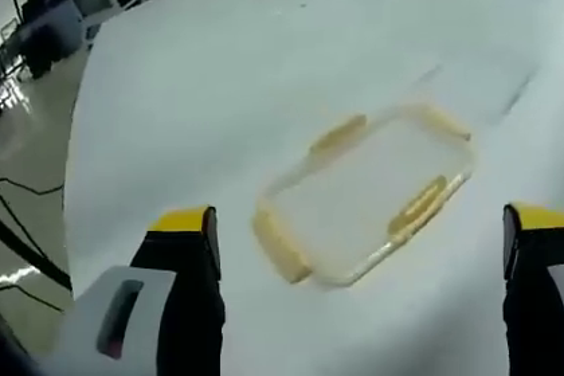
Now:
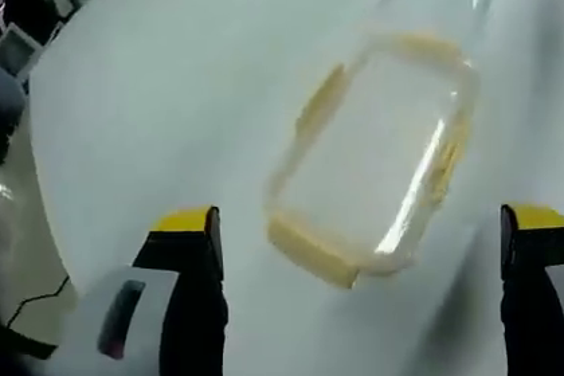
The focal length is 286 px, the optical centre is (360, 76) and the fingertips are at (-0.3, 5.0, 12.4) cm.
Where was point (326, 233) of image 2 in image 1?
[296, 234]
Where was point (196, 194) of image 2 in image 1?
[204, 187]
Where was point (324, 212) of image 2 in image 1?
[304, 221]
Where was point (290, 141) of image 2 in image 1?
[301, 161]
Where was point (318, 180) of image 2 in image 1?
[310, 196]
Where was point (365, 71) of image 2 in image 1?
[385, 129]
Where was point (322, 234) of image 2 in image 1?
[293, 234]
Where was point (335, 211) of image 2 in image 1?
[313, 221]
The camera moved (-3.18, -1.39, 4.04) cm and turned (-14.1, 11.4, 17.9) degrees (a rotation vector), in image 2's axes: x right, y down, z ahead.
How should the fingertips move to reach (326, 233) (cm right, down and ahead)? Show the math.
Same point in image 1: (296, 234)
Lens distortion: too large to triangulate
Depth ≈ 16.4 cm
Right of the camera ≈ -2.2 cm
Down from the camera ≈ 10.2 cm
From the fingertips = (right, down, depth) − fingertips = (-2.2, 10.2, 16.4) − (-0.3, 5.0, 12.4) = (-1.9, 5.2, 4.0) cm
Between the fingers? no
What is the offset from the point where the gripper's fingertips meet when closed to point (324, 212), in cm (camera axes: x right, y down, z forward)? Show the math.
Same point in image 1: (304, 221)
Lens distortion: too large to triangulate
Depth ≈ 17.3 cm
Right of the camera ≈ -2.4 cm
Down from the camera ≈ 9.1 cm
From the fingertips = (right, down, depth) − fingertips = (-2.4, 9.1, 17.3) − (-0.3, 5.0, 12.4) = (-2.1, 4.1, 4.9) cm
Between the fingers? no
